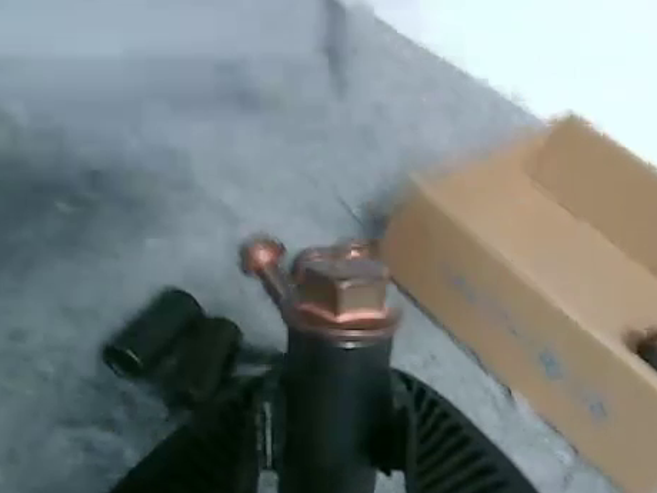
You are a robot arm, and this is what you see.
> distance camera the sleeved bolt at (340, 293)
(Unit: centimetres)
approximately 10.9 centimetres
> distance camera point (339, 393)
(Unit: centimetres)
approximately 11.1 centimetres
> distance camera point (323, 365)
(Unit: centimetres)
approximately 11.1 centimetres
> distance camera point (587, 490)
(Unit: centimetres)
approximately 23.7 centimetres
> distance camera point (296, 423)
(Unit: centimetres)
approximately 11.5 centimetres
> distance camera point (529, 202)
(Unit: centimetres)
approximately 37.1 centimetres
